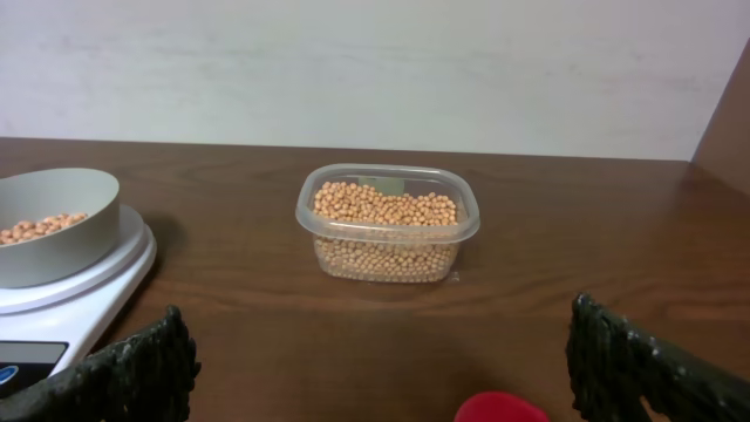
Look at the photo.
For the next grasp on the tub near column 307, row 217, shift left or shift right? Left.
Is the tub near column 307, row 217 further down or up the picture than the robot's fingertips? Up.
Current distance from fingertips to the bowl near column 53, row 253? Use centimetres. About 28.1 cm.
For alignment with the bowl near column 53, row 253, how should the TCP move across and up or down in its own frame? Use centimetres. Left 22.5 cm, then down 6.7 cm.
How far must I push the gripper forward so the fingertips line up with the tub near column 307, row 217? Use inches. About 8.2 in.
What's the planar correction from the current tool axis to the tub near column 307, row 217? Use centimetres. Left 5.4 cm, then down 6.4 cm.
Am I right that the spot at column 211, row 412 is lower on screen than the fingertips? Yes.
